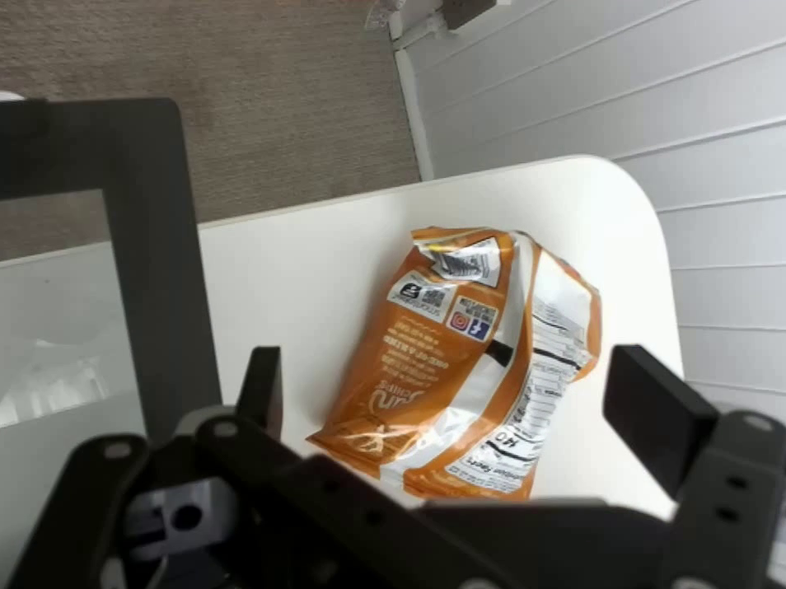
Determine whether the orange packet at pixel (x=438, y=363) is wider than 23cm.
no
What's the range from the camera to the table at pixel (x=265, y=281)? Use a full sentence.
The depth of the table at pixel (x=265, y=281) is 27.0cm.
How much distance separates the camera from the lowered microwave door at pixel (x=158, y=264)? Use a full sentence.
By my estimate, the lowered microwave door at pixel (x=158, y=264) is 19.2cm from the camera.
